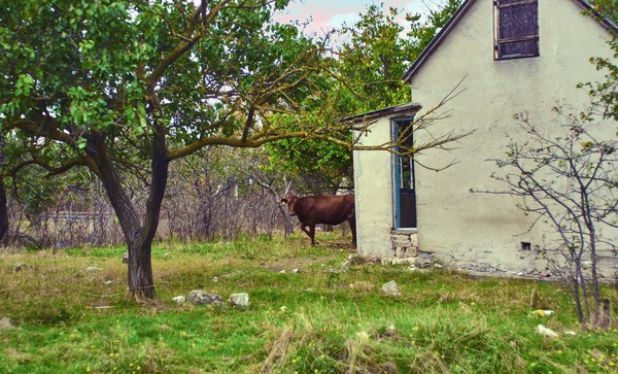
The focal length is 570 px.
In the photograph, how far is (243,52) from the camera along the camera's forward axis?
983 cm

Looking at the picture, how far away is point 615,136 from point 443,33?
3.75m

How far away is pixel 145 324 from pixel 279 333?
202 centimetres

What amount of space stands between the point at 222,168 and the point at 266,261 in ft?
27.8

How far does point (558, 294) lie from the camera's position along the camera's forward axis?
28.6 ft

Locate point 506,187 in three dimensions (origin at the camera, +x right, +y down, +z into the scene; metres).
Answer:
(3.67, 0.00, 10.66)

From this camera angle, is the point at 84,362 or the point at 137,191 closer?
the point at 84,362

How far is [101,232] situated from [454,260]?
1022cm

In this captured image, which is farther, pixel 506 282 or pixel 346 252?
pixel 346 252

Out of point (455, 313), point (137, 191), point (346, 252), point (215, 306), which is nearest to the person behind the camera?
point (455, 313)

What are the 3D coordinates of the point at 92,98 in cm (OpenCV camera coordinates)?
(-257, -105, 679)

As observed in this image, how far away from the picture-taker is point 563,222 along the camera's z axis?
1023 centimetres

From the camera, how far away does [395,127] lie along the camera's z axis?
507 inches

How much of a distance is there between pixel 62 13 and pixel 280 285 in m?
5.36

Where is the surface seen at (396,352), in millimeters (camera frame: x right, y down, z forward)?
(799, 1521, 5258)

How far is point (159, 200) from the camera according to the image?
870 centimetres

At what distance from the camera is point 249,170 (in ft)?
70.2

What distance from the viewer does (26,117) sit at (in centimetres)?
768

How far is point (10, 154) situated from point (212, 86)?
11.9 ft

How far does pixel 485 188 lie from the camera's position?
35.9ft

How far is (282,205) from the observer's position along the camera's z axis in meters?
18.8

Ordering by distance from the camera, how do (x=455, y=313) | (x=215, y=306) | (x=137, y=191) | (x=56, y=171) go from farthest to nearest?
1. (x=137, y=191)
2. (x=56, y=171)
3. (x=215, y=306)
4. (x=455, y=313)
